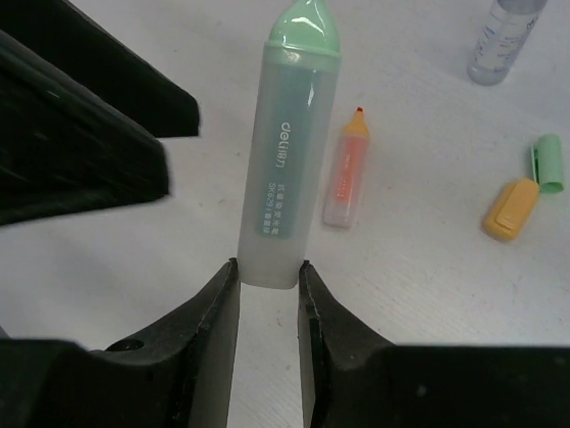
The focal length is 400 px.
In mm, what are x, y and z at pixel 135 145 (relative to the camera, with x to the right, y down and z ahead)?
(-31, -14, 83)

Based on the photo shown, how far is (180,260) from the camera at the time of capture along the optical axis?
1.084 ft

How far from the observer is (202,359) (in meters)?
0.08

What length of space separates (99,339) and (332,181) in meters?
0.23

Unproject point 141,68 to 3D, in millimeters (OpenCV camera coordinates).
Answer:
(-54, -55, 152)

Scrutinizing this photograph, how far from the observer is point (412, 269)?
29.6cm

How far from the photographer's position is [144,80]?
0.504 ft

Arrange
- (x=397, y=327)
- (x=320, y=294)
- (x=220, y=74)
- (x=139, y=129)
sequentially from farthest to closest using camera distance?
(x=220, y=74) → (x=397, y=327) → (x=320, y=294) → (x=139, y=129)

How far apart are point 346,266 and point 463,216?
0.10 meters

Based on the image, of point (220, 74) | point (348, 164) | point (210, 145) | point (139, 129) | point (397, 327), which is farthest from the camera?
point (220, 74)

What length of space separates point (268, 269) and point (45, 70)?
84mm

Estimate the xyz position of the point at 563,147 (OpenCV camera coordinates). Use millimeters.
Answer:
(215, -51, 306)

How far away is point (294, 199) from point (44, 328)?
0.31 m

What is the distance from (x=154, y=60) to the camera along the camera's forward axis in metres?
0.40

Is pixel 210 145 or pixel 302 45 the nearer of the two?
pixel 302 45

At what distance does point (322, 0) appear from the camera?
118 millimetres

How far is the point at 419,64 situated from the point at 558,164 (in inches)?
5.50

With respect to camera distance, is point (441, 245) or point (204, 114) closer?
point (441, 245)

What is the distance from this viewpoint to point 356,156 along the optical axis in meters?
0.32

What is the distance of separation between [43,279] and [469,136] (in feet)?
1.25

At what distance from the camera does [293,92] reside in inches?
4.70

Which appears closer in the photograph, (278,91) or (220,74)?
(278,91)

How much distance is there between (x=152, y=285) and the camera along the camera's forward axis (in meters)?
0.33
